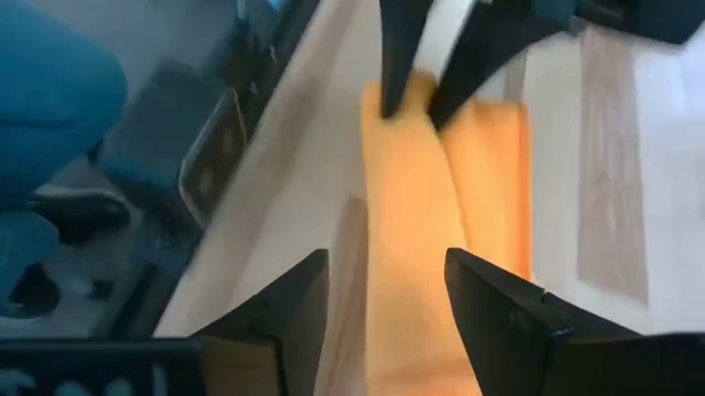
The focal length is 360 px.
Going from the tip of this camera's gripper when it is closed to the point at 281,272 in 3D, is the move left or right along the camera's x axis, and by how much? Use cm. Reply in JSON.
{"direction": "left", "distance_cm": 4.3}

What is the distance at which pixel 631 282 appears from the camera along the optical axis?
202 millimetres

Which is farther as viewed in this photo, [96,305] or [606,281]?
[606,281]

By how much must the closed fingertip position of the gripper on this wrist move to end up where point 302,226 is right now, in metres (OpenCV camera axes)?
(-0.035, -0.005, 0.066)

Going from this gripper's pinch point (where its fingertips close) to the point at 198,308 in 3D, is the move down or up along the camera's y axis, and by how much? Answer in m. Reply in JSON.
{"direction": "down", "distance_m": 0.028}

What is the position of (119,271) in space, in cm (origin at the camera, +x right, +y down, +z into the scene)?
(-9.9, 3.1, 15.0)

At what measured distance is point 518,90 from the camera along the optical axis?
24.3 cm

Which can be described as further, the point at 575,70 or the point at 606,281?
the point at 575,70

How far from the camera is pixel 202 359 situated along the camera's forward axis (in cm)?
3.4

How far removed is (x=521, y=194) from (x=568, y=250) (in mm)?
41

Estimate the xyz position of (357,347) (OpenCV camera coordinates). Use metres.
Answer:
(0.002, 0.066, 0.159)

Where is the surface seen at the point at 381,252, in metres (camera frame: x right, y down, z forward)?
(0.014, 0.025, 0.168)

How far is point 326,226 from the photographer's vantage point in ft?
0.583

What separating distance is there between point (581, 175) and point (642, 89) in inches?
4.46

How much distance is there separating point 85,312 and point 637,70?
38.9 cm

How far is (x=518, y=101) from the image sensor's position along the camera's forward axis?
0.783 ft

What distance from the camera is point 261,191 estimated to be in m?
0.177

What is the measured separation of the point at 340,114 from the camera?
0.674ft

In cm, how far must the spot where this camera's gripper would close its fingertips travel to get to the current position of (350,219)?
7.4

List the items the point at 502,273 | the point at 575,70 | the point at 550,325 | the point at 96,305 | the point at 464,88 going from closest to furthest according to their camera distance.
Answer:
the point at 550,325 → the point at 502,273 → the point at 96,305 → the point at 464,88 → the point at 575,70

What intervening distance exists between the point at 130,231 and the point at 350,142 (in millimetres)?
116

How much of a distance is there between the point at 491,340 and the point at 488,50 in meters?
0.150

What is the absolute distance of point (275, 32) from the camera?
8.65 inches

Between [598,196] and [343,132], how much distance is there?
0.165 metres

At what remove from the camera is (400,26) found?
159 mm

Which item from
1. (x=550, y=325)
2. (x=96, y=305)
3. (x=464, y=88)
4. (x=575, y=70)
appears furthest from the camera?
(x=575, y=70)

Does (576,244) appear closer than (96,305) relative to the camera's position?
No
